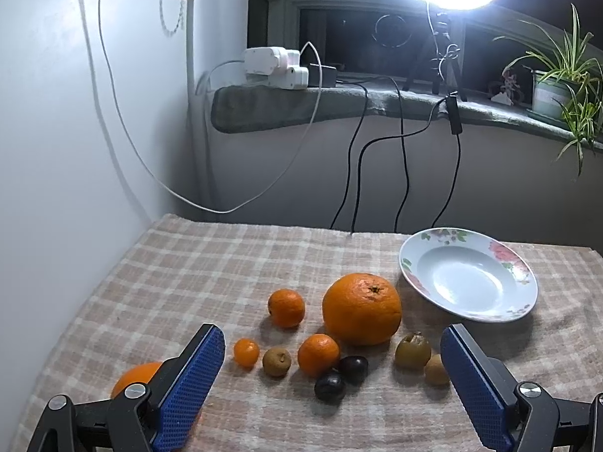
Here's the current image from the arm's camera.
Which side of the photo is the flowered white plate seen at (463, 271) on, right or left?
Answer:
right
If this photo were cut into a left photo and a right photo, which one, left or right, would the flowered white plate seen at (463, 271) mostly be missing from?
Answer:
left
